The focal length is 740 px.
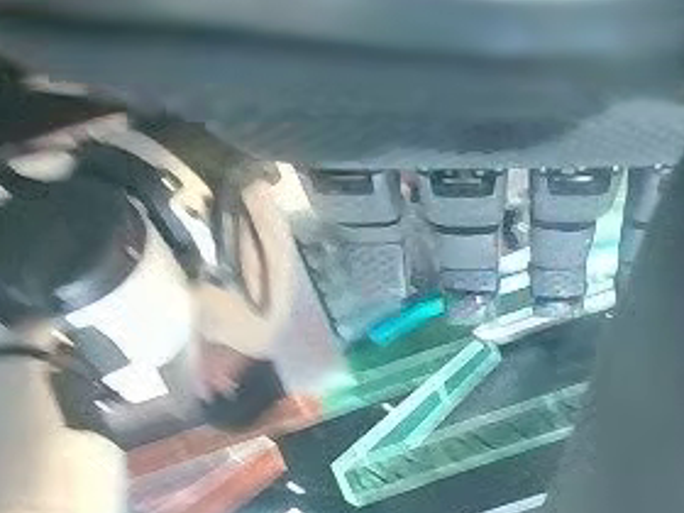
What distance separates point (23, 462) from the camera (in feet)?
1.209

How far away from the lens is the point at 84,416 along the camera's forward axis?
387 mm

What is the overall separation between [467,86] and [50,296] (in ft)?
1.021

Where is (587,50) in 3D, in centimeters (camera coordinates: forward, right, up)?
(5.4, 1.7, 1.5)

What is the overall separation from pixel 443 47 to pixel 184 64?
21 millimetres

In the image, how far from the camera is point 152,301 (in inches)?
14.52

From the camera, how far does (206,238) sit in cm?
38.5

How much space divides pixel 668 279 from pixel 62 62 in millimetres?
51

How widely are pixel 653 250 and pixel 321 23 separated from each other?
3.2 centimetres

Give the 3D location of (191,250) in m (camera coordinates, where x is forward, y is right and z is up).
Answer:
(0.382, -0.066, 0.000)

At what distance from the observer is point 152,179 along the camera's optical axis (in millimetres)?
370

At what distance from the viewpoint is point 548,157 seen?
82mm

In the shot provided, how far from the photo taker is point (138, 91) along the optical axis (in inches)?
2.85

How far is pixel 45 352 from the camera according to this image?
38.5cm

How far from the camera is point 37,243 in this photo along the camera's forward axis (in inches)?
13.97

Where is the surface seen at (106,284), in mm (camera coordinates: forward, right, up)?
(352, -94, -15)
